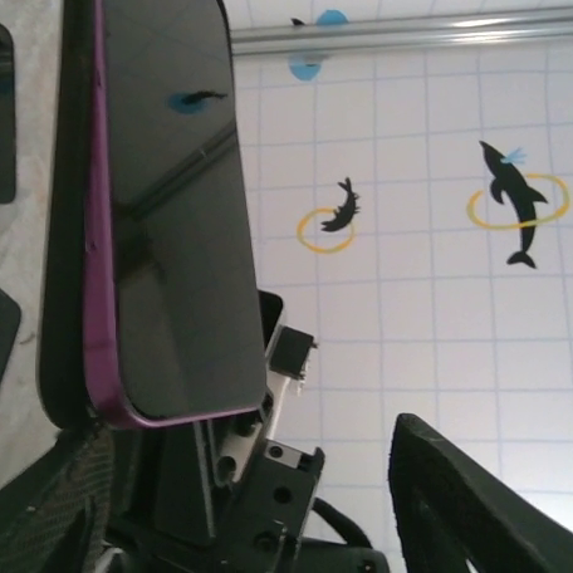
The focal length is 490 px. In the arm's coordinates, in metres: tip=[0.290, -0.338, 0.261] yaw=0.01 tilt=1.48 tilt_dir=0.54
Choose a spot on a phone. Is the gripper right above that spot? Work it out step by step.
Phone: at (184, 196)
Where the gripper would land: (153, 440)
Gap right in the image ≈ 0.025 m
Gap up in the image ≈ 0.054 m
Image right, in the arm's axes = (cos(yaw), sin(yaw)) = (cos(0.01), sin(0.01)) = (1.000, 0.010)
Image up, in the arm's axes = (-sin(yaw), cos(yaw)) = (-0.010, 1.000)
Move = gap right * image right + gap up * image up = 0.025 * (1.000, 0.010) + 0.054 * (-0.010, 1.000) = (0.024, 0.054) m
Goal = tip + move = (0.290, -0.338) + (0.024, 0.054) = (0.314, -0.284) m
Distance to move = sqrt(0.024^2 + 0.054^2) = 0.059 m
Lined up (within 0.02 m)? 0.059 >= 0.02, so no
